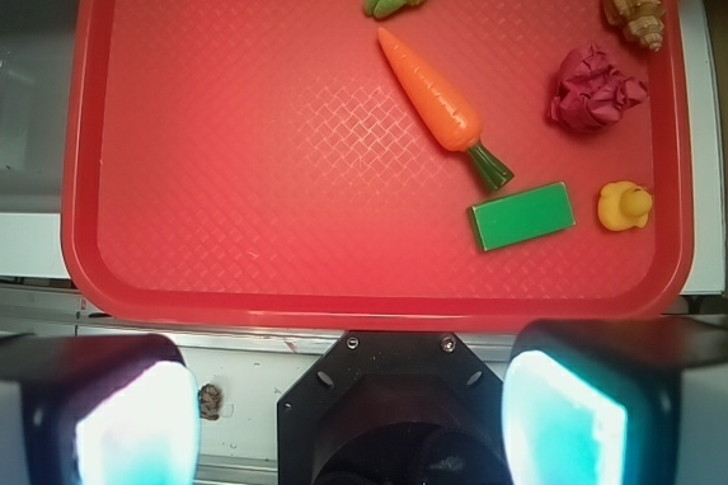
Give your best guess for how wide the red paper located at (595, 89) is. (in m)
0.046 metres.
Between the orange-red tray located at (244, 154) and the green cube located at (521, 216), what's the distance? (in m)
0.183 metres.
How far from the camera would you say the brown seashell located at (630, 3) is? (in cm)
25.4 centimetres.
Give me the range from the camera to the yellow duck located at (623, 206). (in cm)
25.4 centimetres.
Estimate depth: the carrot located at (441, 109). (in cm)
25.5 centimetres.
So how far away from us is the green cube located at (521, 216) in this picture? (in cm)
25.8 centimetres.
